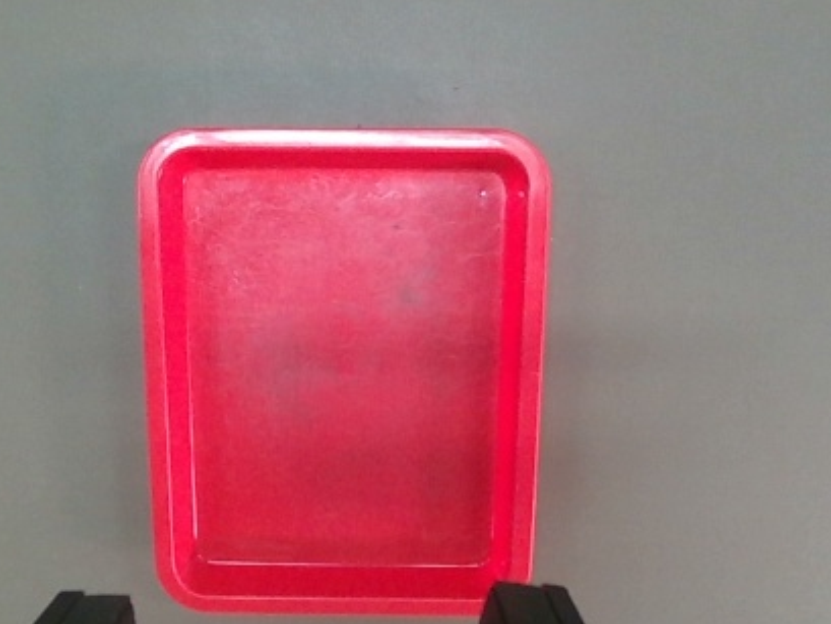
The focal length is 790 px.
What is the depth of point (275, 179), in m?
0.531
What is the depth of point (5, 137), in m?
0.531
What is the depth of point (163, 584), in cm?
56.0
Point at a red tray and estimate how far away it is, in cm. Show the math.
Pixel: (346, 281)
Opposite edges: (343, 131), (343, 610)
Span in pixels = 610 - 131 = 479 px
True span: about 33.0 cm
Distance from the camera = focal length * true span / span in pixels = 790 * 33.0 / 479 = 54.4 cm
